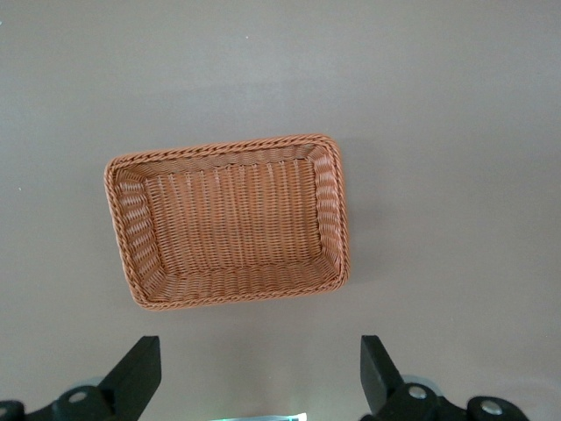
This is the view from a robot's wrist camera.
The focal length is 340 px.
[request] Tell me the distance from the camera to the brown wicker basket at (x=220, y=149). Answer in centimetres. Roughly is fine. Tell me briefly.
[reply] Roughly 48 centimeters.
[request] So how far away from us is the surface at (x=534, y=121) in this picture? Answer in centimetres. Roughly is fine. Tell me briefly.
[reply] It's 54 centimeters away.
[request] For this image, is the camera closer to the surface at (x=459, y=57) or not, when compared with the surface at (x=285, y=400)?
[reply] Yes.
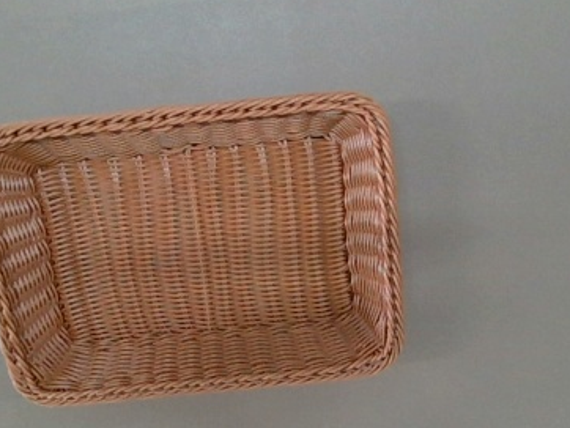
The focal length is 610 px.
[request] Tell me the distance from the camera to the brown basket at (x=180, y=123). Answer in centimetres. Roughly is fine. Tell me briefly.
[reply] Roughly 49 centimeters.
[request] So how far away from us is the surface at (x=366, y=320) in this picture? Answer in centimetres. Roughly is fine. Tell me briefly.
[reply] It's 56 centimeters away.
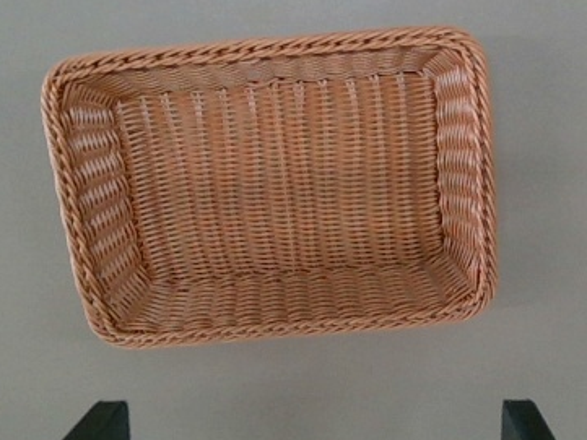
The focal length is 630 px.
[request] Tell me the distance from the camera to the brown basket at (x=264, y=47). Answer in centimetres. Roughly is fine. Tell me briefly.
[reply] Roughly 47 centimeters.
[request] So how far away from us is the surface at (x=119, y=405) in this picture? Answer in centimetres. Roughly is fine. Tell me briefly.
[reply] It's 16 centimeters away.
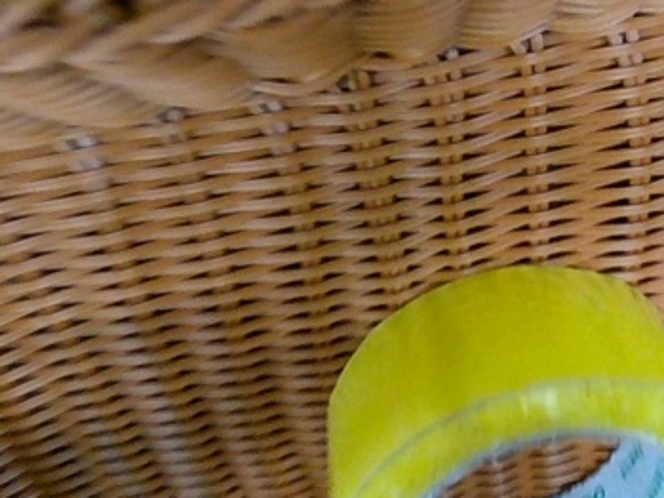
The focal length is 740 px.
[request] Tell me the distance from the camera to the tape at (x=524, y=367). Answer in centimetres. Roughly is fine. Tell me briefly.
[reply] Roughly 16 centimeters.
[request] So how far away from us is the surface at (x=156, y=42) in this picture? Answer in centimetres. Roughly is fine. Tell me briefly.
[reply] It's 11 centimeters away.
